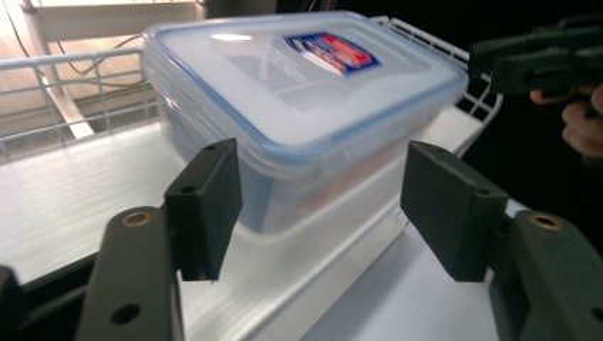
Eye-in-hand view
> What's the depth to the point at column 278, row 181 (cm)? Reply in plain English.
The depth is 12.8 centimetres.
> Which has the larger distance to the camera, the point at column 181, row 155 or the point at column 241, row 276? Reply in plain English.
My answer is the point at column 181, row 155.
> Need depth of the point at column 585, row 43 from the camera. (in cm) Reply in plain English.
It's about 21.7 centimetres away.
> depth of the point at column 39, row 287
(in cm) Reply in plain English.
6.1 centimetres from the camera.
